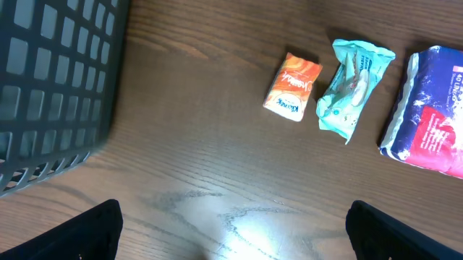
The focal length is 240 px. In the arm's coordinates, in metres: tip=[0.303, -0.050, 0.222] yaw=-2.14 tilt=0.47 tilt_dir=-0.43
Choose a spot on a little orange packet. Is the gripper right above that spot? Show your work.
Little orange packet: at (286, 100)
Where the gripper would land: (244, 156)
Offset right in the picture ≈ 0.051 m
Offset up in the picture ≈ 0.073 m
Picture right, in the arm's axes = (cos(yaw), sin(yaw)) = (cos(-2.14), sin(-2.14)) = (-0.539, -0.842)
Picture up, in the arm's axes = (-sin(yaw), cos(yaw)) = (0.842, -0.539)
Move = offset right × picture right + offset up × picture up = 0.051 × (-0.539, -0.842) + 0.073 × (0.842, -0.539) = (0.034, -0.082) m
Target = tip + move = (0.303, -0.050) + (0.034, -0.082) = (0.337, -0.132) m
Distance to move = √(0.034² + (-0.082)²) = 0.089 m
Lined up (within 0.02 m)? 0.089 ≥ 0.02, so no
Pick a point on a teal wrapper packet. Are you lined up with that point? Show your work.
Teal wrapper packet: at (365, 58)
Where the gripper would land: (244, 156)
Offset right in the picture ≈ 0.140 m
Offset up in the picture ≈ 0.121 m
Picture right, in the arm's axes = (cos(yaw), sin(yaw)) = (cos(-2.14), sin(-2.14)) = (-0.539, -0.842)
Picture up, in the arm's axes = (-sin(yaw), cos(yaw)) = (0.842, -0.539)
Move = offset right × picture right + offset up × picture up = 0.140 × (-0.539, -0.842) + 0.121 × (0.842, -0.539) = (0.026, -0.183) m
Target = tip + move = (0.303, -0.050) + (0.026, -0.183) = (0.329, -0.233) m
Distance to move = √(0.026² + (-0.183)²) = 0.185 m
Lined up (within 0.02 m)? 0.185 ≥ 0.02, so no
